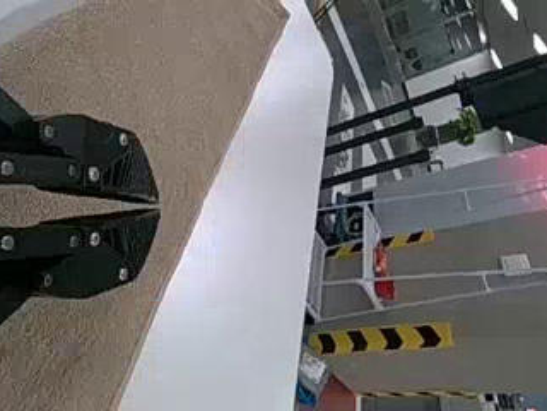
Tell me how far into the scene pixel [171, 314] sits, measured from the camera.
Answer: 0.28 m
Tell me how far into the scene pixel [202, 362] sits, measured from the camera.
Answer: 0.30 m
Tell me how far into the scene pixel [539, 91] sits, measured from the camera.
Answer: 1.68 m
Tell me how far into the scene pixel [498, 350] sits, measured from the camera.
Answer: 1.81 m
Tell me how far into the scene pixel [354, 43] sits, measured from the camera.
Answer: 5.81 m
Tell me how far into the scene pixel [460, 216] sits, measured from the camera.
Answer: 2.23 m
